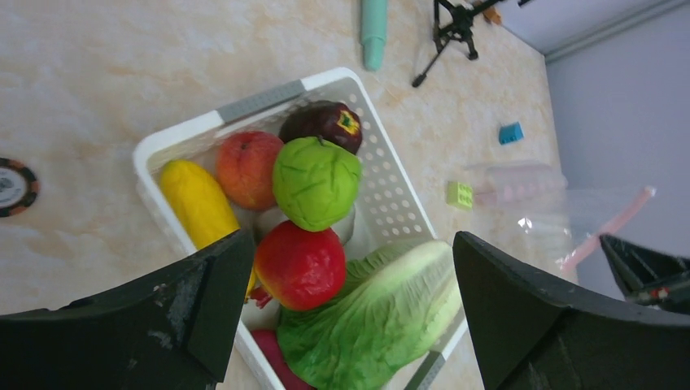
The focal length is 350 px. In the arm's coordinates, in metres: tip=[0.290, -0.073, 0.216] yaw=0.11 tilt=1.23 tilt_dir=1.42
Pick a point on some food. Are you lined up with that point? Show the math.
Food: pixel (250, 148)
Going straight down, the gripper lands at: (211, 267)
Error right in the image ~ 0.003 m
Error up in the image ~ 0.090 m
Image right, in the arm's axes = (cos(yaw), sin(yaw)) = (cos(0.11), sin(0.11)) = (0.994, 0.110)
Image up, in the arm's axes = (-sin(yaw), cos(yaw)) = (-0.110, 0.994)
Move = error right * image right + error up * image up = 0.003 * (0.994, 0.110) + 0.090 * (-0.110, 0.994) = (-0.007, 0.090) m
Target = tip + move = (0.290, -0.073) + (-0.007, 0.090) = (0.283, 0.017) m
Length of the move = sqrt((-0.007)**2 + 0.090**2) = 0.090 m
Lined up (within 0.02 m)? 0.090 >= 0.02, so no
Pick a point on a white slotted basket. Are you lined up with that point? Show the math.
White slotted basket: pixel (391, 218)
Going straight down, the gripper lands at: (211, 267)
Error right in the image ~ 0.174 m
Error up in the image ~ 0.058 m
Image right, in the arm's axes = (cos(yaw), sin(yaw)) = (cos(0.11), sin(0.11)) = (0.994, 0.110)
Image up, in the arm's axes = (-sin(yaw), cos(yaw)) = (-0.110, 0.994)
Move = error right * image right + error up * image up = 0.174 * (0.994, 0.110) + 0.058 * (-0.110, 0.994) = (0.167, 0.077) m
Target = tip + move = (0.290, -0.073) + (0.167, 0.077) = (0.457, 0.004) m
Length of the move = sqrt(0.167**2 + 0.077**2) = 0.184 m
Lined up (within 0.02 m)? 0.184 >= 0.02, so no
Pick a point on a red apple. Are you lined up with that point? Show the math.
Red apple: pixel (300, 255)
Going straight down, the gripper lands at: (211, 267)
Error right in the image ~ 0.041 m
Error up in the image ~ 0.007 m
Image right, in the arm's axes = (cos(yaw), sin(yaw)) = (cos(0.11), sin(0.11)) = (0.994, 0.110)
Image up, in the arm's axes = (-sin(yaw), cos(yaw)) = (-0.110, 0.994)
Move = error right * image right + error up * image up = 0.041 * (0.994, 0.110) + 0.007 * (-0.110, 0.994) = (0.040, 0.011) m
Target = tip + move = (0.290, -0.073) + (0.040, 0.011) = (0.330, -0.062) m
Length of the move = sqrt(0.040**2 + 0.011**2) = 0.041 m
Lined up (within 0.02 m)? 0.041 >= 0.02, so no
